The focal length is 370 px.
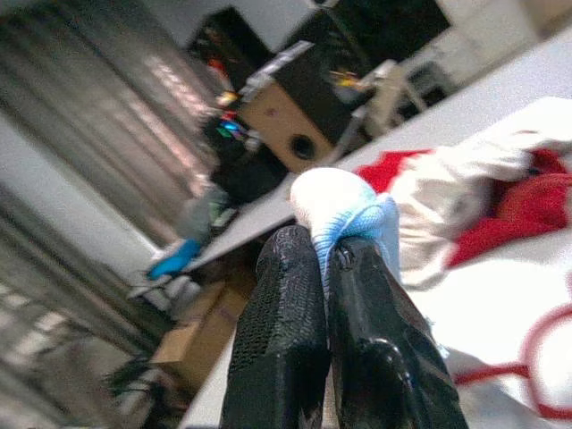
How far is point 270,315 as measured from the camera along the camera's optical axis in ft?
0.208

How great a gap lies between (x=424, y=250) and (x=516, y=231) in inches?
4.42

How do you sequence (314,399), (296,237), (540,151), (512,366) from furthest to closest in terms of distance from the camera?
(540,151), (512,366), (296,237), (314,399)

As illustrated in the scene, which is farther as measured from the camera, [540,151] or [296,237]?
[540,151]

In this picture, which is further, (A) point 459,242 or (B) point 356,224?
(A) point 459,242

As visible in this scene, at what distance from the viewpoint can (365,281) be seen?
6.5 cm

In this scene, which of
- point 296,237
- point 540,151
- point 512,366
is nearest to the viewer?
point 296,237

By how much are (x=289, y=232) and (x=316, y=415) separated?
3.9 cm

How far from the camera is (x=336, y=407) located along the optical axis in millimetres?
65

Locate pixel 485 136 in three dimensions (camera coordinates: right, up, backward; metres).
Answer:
(0.247, 0.100, -0.457)

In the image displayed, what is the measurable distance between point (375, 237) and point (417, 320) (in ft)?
0.081

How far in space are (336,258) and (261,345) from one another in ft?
0.077

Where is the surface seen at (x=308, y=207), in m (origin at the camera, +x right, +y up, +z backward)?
(0.005, 0.002, -0.092)

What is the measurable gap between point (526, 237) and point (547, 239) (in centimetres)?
2.2

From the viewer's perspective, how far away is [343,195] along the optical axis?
85 mm

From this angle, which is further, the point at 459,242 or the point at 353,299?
the point at 459,242

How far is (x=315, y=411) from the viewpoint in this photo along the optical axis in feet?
0.204

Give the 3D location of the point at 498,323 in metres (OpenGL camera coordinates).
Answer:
(0.204, -0.105, -0.357)

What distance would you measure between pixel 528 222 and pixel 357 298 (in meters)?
0.425

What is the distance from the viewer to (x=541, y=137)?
434 millimetres

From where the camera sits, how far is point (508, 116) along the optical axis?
62.0 cm

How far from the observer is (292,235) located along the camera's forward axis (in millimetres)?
85

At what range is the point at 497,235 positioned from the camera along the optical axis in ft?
1.378
